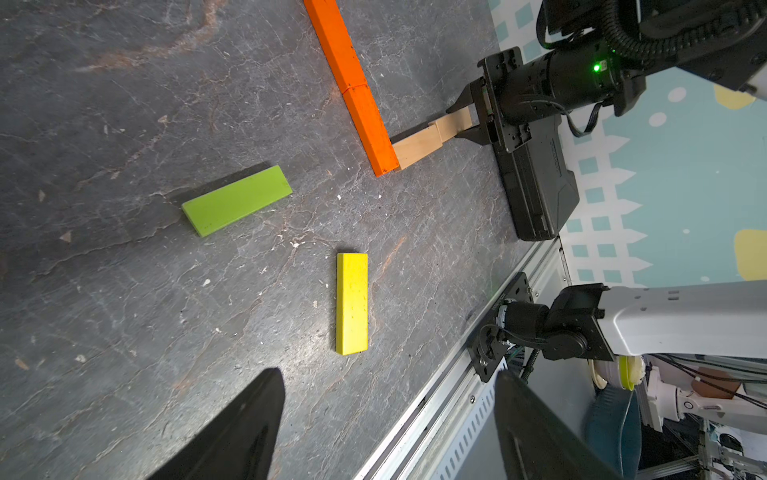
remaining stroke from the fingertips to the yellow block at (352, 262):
0.158 m
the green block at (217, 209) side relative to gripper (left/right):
left
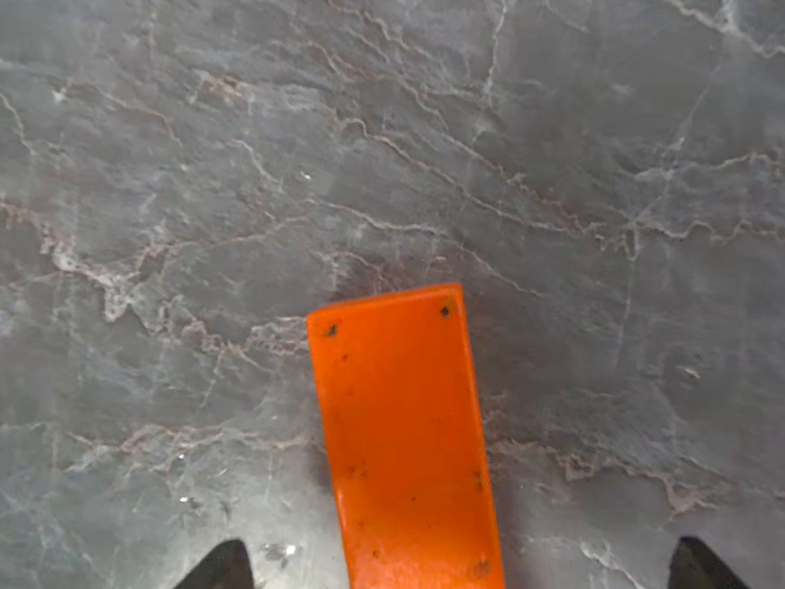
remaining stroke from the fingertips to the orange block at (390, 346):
0.024 m
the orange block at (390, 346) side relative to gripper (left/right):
left
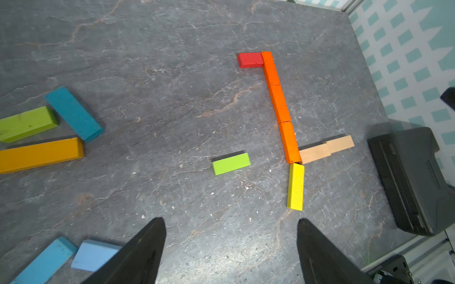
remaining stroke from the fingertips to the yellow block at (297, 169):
0.220 m
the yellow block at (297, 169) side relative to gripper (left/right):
right
